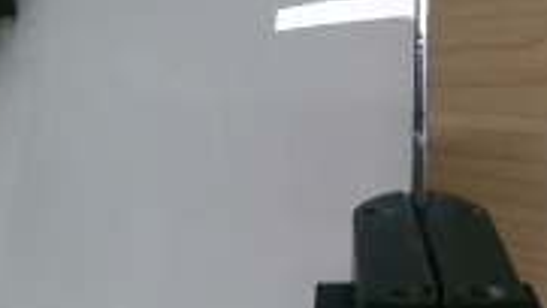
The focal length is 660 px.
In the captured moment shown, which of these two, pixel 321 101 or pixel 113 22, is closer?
pixel 321 101

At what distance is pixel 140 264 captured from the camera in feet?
0.55

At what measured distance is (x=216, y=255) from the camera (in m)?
0.15

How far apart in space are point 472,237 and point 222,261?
0.08 meters

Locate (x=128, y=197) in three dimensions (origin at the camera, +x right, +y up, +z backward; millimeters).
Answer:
(-37, -12, -175)

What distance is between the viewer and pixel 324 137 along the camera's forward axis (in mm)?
143

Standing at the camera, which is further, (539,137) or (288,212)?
(539,137)

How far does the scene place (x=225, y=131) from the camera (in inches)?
6.44

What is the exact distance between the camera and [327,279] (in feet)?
0.42

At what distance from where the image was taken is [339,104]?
5.61 inches

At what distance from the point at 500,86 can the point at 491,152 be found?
0.02 meters

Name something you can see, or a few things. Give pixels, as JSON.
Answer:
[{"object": "tray", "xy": [418, 73]}]

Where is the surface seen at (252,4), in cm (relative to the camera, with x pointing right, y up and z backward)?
(-0.5, 3.7, -16.8)

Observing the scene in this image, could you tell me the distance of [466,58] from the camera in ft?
0.69

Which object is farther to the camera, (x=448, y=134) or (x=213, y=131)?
(x=448, y=134)

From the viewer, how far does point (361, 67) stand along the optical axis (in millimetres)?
142

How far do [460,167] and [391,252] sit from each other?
0.372ft
